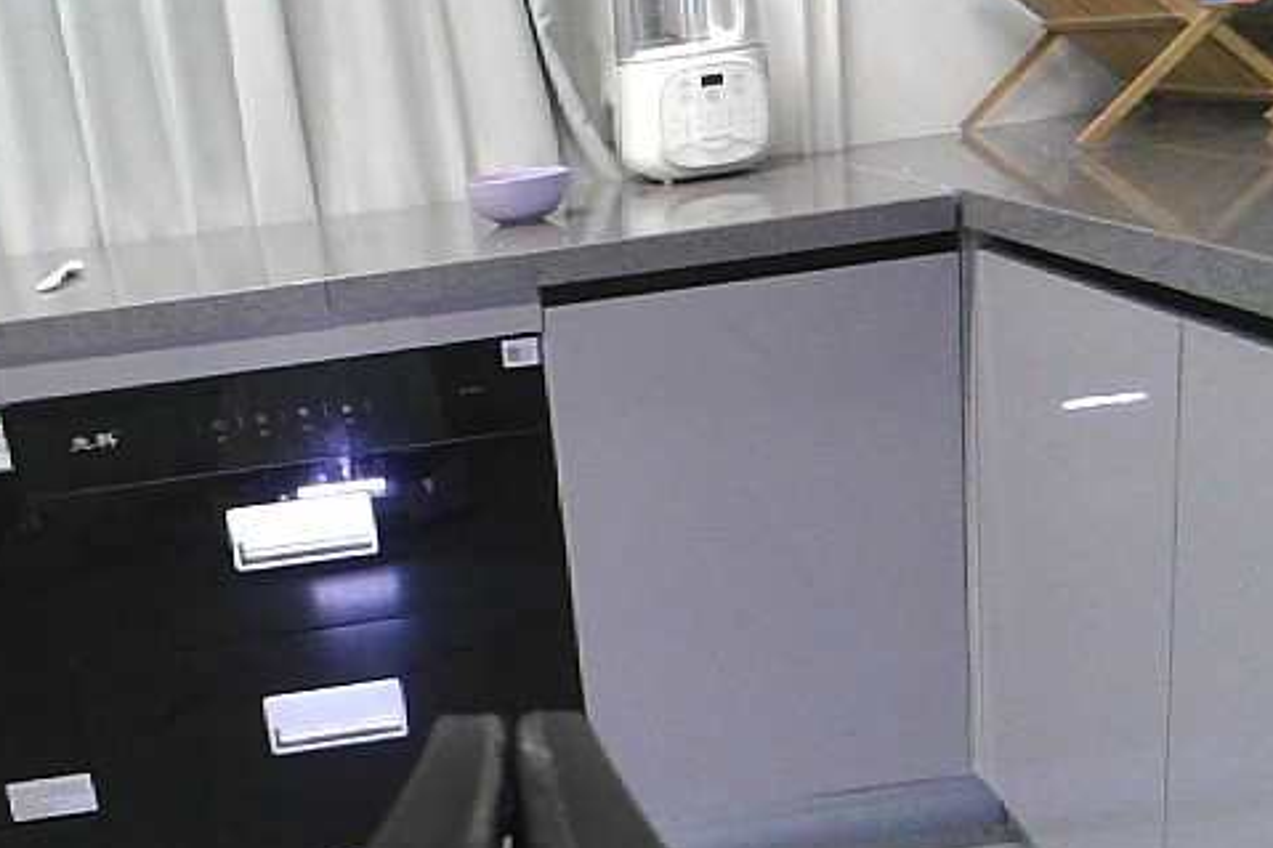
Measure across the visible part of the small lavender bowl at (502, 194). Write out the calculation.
Real size ≈ 11.6 cm
Edges: (469, 194), (564, 194)
Size in pixels = 564 - 469 = 95 px
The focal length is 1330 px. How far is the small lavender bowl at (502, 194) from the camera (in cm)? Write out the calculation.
Distance = focal length × real size / size in pixels = 1330 × 11.6 / 95 = 162.4 cm
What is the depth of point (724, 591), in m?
1.564
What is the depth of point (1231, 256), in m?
0.959
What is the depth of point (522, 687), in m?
1.590
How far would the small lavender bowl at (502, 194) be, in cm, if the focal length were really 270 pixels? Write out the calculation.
Distance = focal length × real size / size in pixels = 270 × 11.6 / 95 = 33.0 cm
